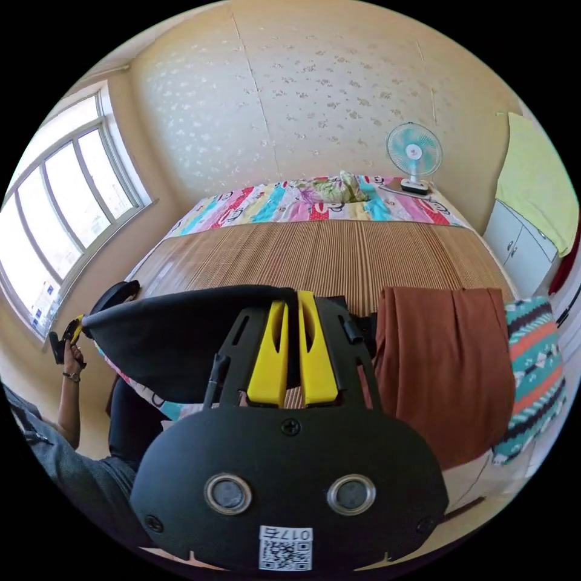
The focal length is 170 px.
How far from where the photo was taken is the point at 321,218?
0.823 meters

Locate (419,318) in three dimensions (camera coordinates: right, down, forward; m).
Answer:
(0.285, 0.045, 0.311)

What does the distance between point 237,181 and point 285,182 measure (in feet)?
1.698

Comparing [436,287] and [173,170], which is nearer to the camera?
[436,287]

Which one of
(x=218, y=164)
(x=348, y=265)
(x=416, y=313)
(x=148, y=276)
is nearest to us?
(x=416, y=313)

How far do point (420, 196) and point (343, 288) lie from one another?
98.2 centimetres

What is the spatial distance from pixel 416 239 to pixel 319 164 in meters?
1.096

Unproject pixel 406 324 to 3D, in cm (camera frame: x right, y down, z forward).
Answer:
(25.0, 5.7, 31.3)

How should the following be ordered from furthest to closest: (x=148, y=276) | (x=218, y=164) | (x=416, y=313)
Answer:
(x=218, y=164) > (x=148, y=276) > (x=416, y=313)

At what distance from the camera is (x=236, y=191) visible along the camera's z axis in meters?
1.453

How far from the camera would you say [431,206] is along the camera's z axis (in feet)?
2.322

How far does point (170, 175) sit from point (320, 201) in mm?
1899

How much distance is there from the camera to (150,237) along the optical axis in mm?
1411

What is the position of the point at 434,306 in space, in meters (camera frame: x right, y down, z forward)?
(0.335, 0.019, 0.310)

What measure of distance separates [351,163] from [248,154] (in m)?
0.920

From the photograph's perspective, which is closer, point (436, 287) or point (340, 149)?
point (436, 287)

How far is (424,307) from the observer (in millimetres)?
318

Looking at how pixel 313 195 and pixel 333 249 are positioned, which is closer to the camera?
pixel 333 249

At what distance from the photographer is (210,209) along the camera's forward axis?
1322 millimetres

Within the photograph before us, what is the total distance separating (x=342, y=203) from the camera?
0.895 m

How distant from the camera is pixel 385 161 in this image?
3.190ft

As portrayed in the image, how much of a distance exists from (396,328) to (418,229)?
23.98 inches

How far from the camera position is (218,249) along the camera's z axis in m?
0.821
